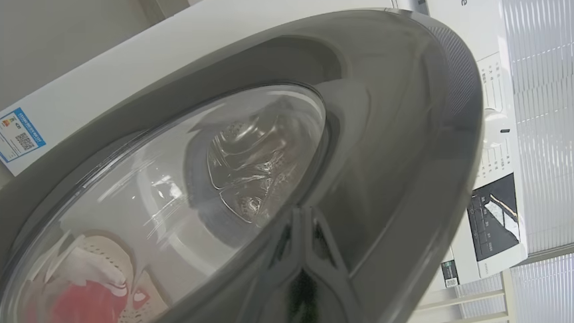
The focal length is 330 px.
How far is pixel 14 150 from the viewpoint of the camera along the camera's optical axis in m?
0.563

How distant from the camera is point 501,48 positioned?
391 millimetres

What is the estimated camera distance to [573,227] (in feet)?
4.373

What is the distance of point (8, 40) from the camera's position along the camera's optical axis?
65.9 cm

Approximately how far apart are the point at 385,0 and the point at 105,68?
395mm

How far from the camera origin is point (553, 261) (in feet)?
4.613

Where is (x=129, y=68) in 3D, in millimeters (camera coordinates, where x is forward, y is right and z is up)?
(465, -224, 133)

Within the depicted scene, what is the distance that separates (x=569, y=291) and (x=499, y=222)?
1498 millimetres

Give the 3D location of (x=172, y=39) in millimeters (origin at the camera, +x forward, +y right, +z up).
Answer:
(437, -154, 164)

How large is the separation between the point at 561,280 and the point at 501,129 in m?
1.550

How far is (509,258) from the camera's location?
1.779 feet

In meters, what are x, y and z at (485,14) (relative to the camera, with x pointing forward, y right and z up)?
(0.376, 0.242, 0.179)

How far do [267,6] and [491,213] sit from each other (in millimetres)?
465

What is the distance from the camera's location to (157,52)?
449mm

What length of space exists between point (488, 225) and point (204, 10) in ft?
1.778

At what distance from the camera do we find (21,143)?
1.817 feet

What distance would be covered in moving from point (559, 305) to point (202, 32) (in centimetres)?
203.4

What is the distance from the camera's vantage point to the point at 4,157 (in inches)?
22.61
